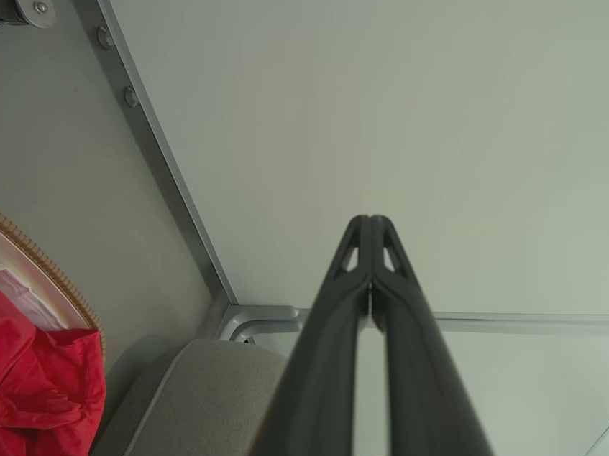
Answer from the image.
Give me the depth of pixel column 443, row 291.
0.800 meters

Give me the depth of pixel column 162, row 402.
0.613 meters

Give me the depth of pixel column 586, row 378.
0.896 meters

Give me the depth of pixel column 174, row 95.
0.622 meters

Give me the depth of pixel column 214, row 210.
0.779 meters

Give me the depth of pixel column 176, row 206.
0.855 meters

